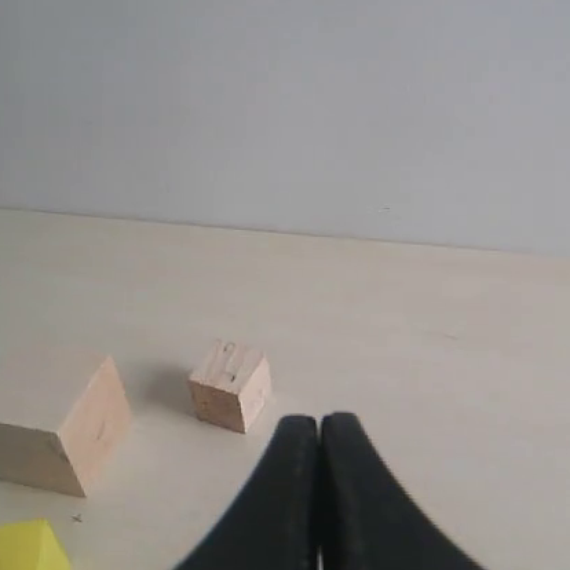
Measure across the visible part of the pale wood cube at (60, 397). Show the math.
Physical size ≈ 11.9 cm
Edges: (8, 479), (91, 351)
Size in pixels = sqrt((91 - 8)^2 + (479 - 351)^2) = 153 px
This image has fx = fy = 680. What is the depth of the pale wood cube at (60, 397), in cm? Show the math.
Distance = focal length * physical size / size in pixels = 680 * 11.9 / 153 = 52.9 cm
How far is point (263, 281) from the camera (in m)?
0.714
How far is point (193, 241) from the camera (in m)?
0.779
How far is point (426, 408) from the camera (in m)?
0.568
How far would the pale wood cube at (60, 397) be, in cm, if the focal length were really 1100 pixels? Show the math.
Distance = focal length * physical size / size in pixels = 1100 * 11.9 / 153 = 85.6 cm
